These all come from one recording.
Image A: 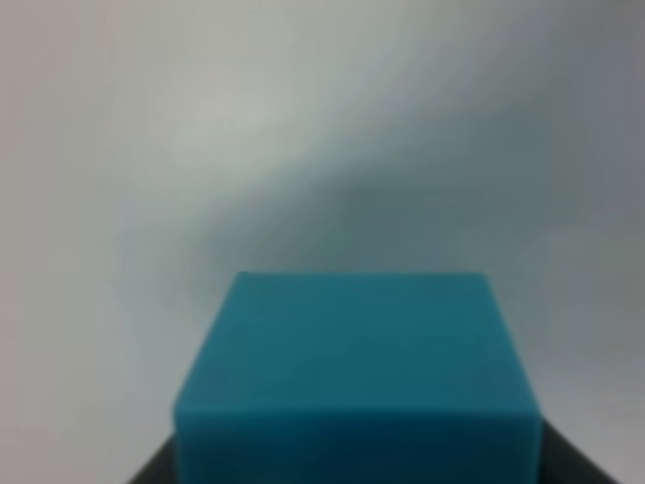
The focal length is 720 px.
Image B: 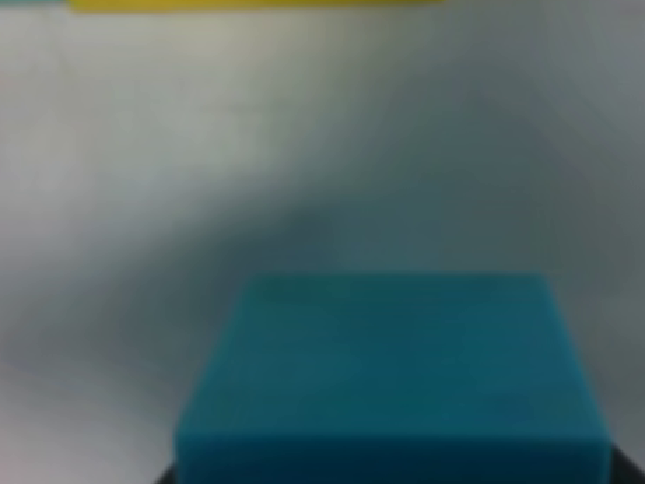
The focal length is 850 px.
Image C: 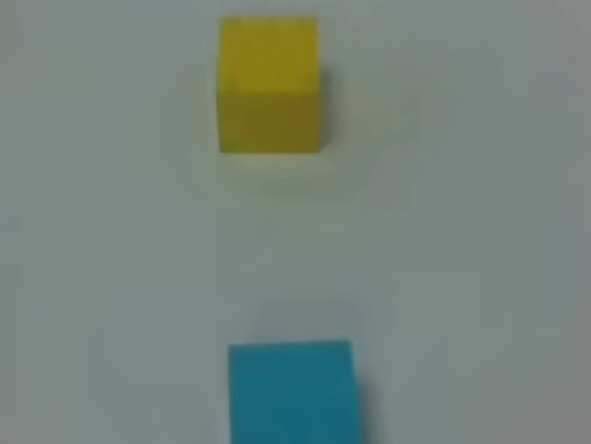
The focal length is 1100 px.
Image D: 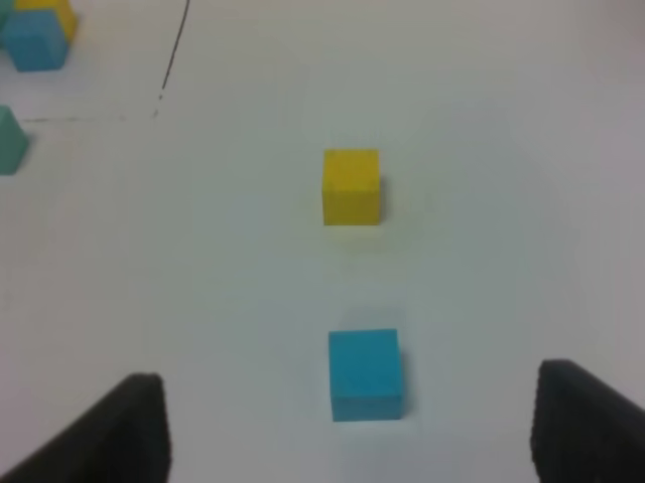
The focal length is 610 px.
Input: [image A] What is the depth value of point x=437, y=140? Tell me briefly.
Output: Its depth is about 16.1 centimeters.
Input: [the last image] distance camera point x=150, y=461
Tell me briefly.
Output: It's 10.9 centimeters away.
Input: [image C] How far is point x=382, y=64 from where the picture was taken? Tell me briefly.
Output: It's 48.5 centimeters away.
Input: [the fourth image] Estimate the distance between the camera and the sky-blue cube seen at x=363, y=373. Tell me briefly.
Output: 34.1 centimeters or so.
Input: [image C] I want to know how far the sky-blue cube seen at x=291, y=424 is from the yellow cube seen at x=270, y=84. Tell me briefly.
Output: Around 14.1 centimeters.
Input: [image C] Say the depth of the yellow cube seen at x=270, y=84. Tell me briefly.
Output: Looks like 42.5 centimeters.
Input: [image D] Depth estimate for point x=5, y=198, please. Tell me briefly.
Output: I'd say 48.0 centimeters.
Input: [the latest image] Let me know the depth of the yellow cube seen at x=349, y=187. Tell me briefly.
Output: About 42.6 centimeters.
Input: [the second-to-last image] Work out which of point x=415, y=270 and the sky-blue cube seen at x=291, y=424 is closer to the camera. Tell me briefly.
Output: The sky-blue cube seen at x=291, y=424 is the nearer one.
